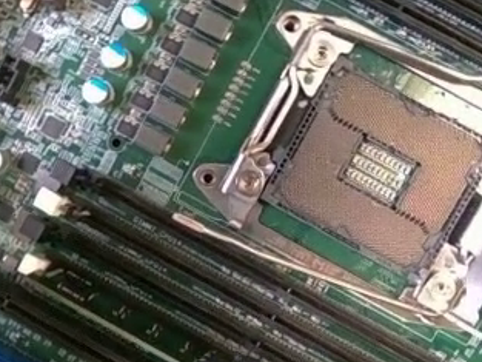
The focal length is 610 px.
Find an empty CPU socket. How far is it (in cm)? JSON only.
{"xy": [384, 164], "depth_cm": 19.4}
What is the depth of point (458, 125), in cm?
19.0
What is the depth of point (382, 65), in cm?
19.3
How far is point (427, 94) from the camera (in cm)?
19.2
